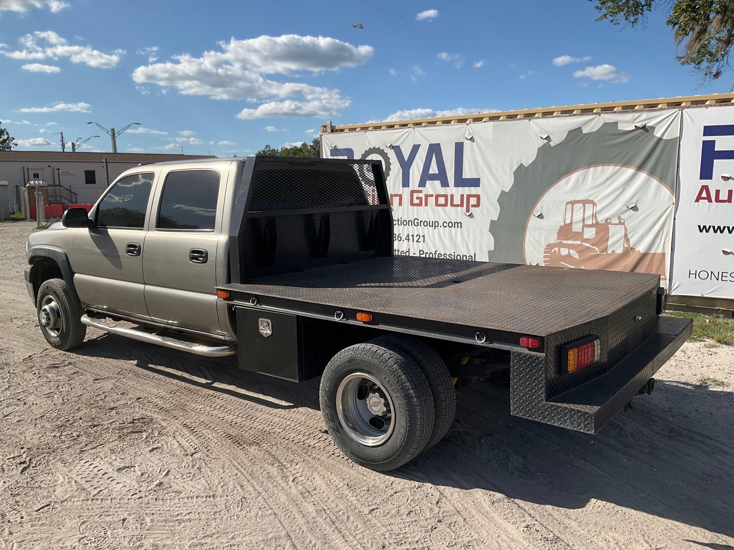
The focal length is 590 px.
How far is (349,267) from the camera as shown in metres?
5.61

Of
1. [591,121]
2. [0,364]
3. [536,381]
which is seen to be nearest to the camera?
[536,381]

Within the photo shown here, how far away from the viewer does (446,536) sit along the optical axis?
3141 millimetres

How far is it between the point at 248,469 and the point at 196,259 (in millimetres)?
1855

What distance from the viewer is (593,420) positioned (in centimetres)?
299

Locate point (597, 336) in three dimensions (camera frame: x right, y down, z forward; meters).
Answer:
(1.37, 0.37, 3.48)

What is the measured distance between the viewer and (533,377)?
3096mm

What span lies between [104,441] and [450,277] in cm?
302

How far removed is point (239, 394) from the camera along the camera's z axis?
5.29 m

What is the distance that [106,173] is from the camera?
34.8 metres

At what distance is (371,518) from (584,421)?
1.30 metres

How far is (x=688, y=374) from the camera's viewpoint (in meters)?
5.73

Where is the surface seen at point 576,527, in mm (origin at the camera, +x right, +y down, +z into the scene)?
(1150, 1383, 3209)

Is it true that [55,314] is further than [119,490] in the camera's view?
Yes

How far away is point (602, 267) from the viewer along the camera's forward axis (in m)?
9.31

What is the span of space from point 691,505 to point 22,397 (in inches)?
208

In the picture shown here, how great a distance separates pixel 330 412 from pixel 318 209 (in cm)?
214

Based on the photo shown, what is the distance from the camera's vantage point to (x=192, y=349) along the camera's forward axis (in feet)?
16.0

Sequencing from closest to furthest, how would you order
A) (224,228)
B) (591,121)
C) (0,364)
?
1. (224,228)
2. (0,364)
3. (591,121)

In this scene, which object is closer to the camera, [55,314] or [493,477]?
[493,477]

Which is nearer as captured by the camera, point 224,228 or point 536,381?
point 536,381

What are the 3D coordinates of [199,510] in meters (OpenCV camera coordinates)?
(-0.97, 1.37, 3.40)

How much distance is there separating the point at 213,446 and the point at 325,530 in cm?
137
